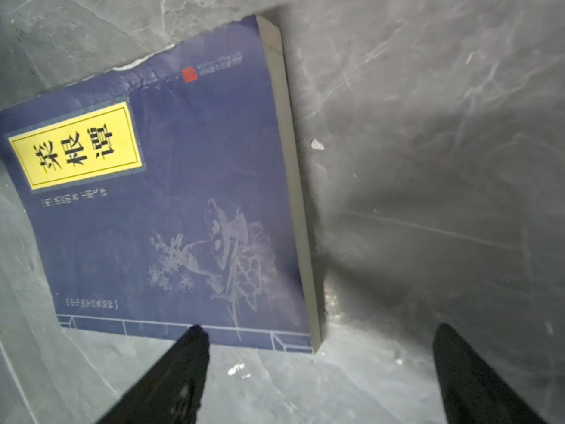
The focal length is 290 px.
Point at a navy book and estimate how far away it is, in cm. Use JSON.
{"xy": [150, 157], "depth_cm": 14.8}
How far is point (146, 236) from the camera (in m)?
0.156
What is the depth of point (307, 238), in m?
0.129
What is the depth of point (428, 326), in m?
0.110
